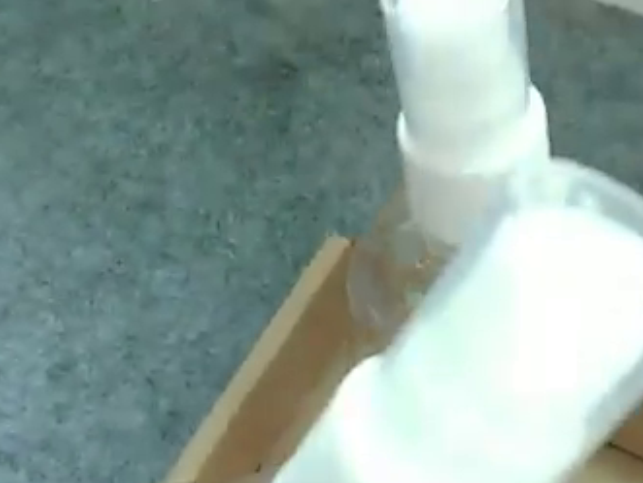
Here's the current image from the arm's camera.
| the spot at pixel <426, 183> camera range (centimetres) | 13.0 |
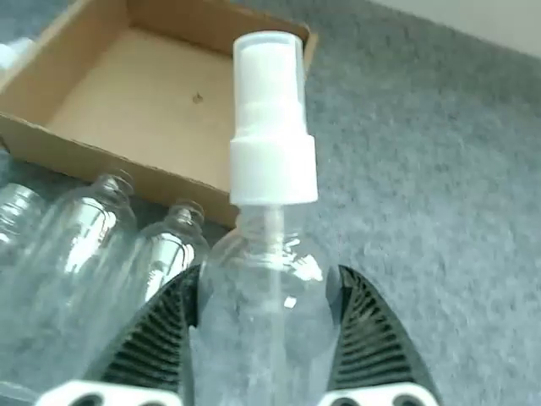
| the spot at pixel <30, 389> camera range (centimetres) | 16.6 |
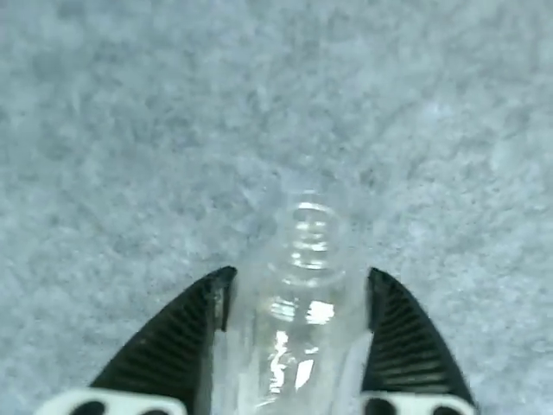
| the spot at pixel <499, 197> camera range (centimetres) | 11.6 |
